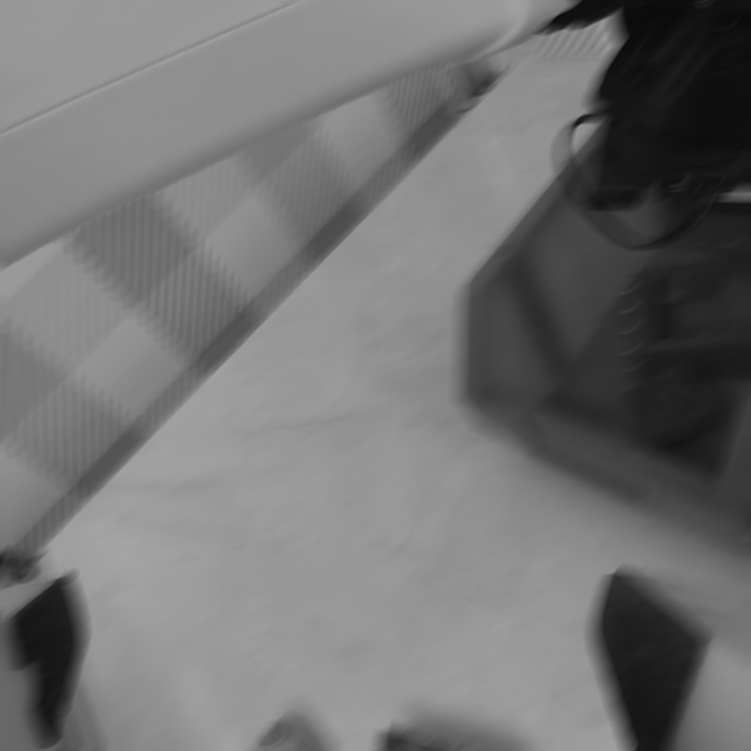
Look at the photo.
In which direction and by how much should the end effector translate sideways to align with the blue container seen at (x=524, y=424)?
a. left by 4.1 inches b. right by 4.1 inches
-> b
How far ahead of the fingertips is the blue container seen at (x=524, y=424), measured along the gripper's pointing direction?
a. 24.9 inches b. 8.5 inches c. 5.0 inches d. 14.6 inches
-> b
